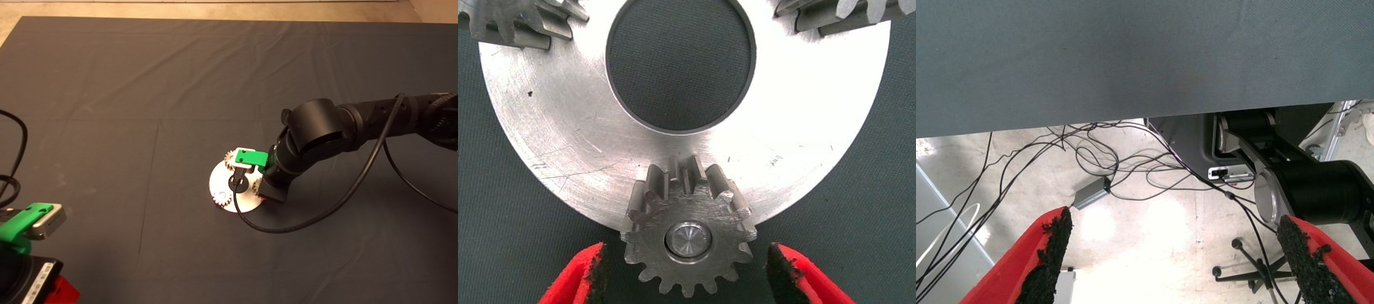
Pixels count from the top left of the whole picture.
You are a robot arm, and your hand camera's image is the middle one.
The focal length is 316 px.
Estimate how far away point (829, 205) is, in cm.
13.0
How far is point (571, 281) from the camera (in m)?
0.078
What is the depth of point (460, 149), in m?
0.126
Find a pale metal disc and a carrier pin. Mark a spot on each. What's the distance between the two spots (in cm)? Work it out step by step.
Pale metal disc: pixel (559, 117), depth ≈ 11.4 cm
Carrier pin: pixel (689, 240), depth ≈ 9.5 cm
Difference in the image plane ≈ 6.1 cm
Depth difference = 11.4 − 9.5 = 1.9 cm
Distance = √(difference in the image plane² + depth difference²) = √(6.1² + 1.9²) = 6.4 cm
